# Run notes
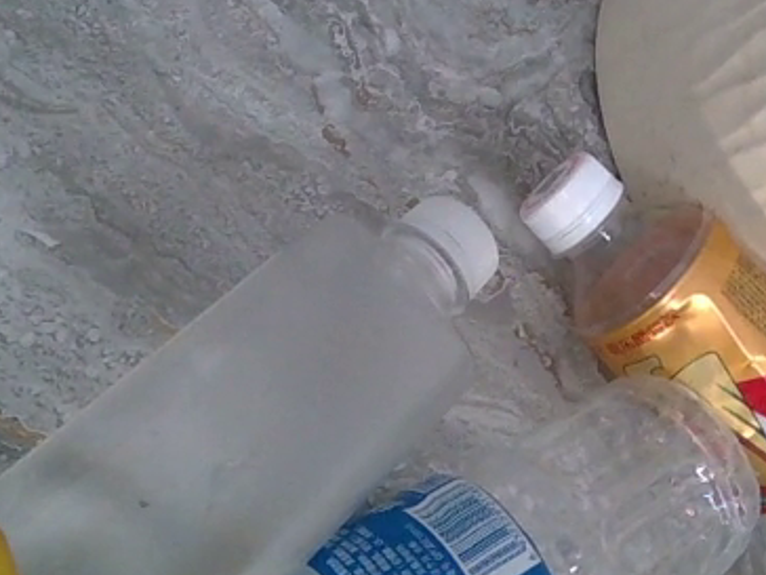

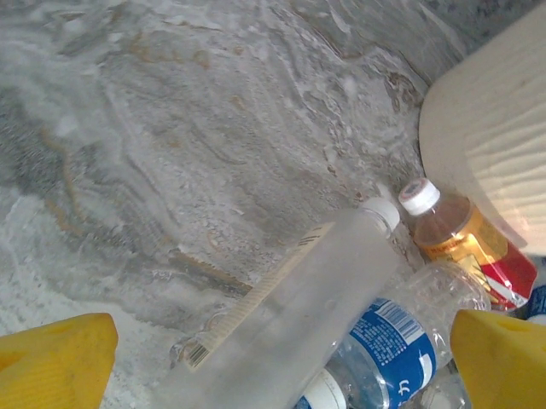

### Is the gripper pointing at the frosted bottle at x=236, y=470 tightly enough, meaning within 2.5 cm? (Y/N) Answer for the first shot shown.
N

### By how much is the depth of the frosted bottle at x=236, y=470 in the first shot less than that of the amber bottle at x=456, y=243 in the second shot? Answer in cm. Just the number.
9.9

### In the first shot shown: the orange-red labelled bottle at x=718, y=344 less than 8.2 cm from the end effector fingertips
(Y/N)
N

